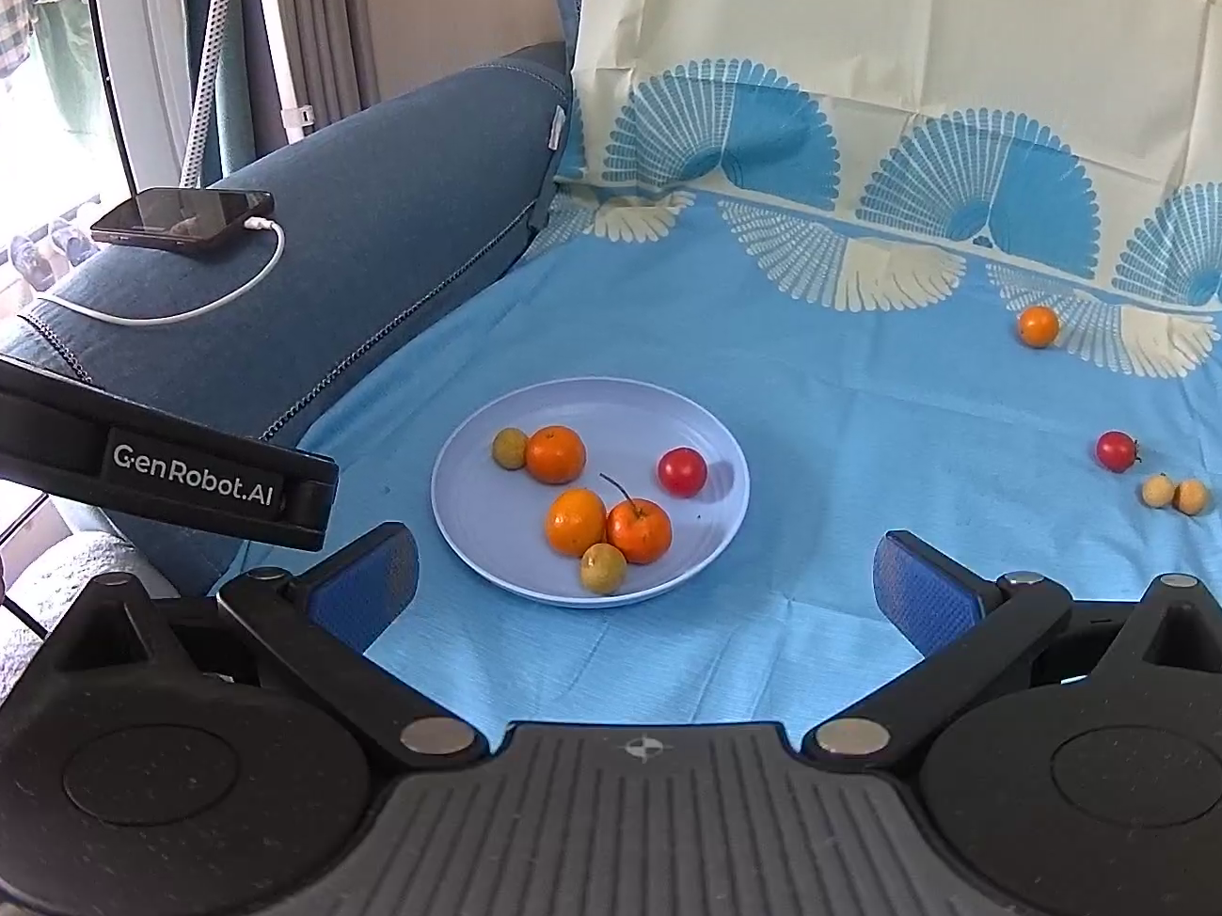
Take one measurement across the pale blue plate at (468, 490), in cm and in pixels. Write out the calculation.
True size ≈ 19.7 cm
Edge pixels: (430, 492), (749, 492)
Size in the image = 749 - 430 = 319 px
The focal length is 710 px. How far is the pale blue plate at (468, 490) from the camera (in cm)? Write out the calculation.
Depth = focal length × true size / size in the image = 710 × 19.7 / 319 = 43.8 cm
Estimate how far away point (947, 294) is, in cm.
64.0
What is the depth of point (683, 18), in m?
0.695
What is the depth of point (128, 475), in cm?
11.3
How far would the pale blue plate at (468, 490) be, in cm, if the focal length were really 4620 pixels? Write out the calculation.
Depth = focal length × true size / size in the image = 4620 × 19.7 / 319 = 285.3 cm
